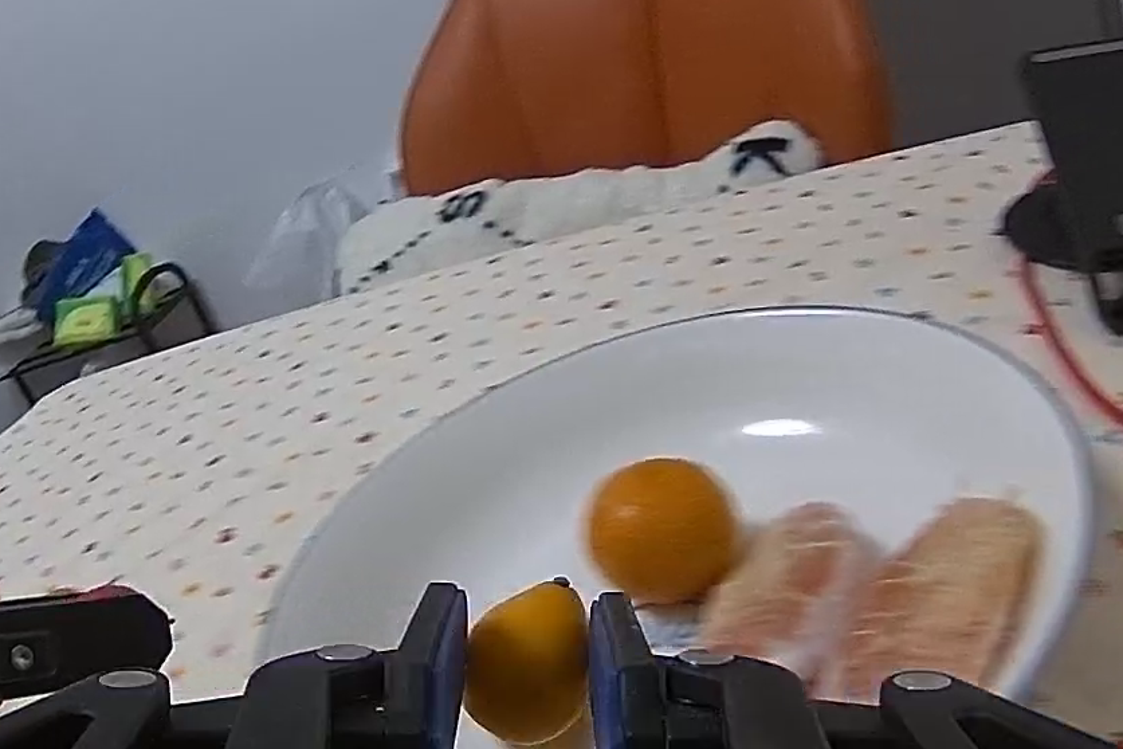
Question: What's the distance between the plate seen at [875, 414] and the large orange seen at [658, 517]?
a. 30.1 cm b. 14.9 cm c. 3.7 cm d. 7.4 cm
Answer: d

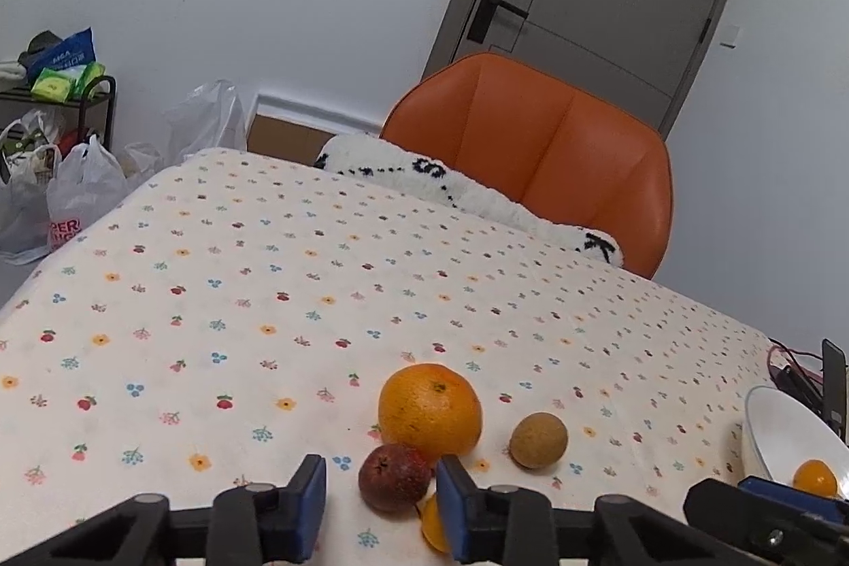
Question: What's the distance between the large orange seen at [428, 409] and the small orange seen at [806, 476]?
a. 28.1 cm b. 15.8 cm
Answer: a

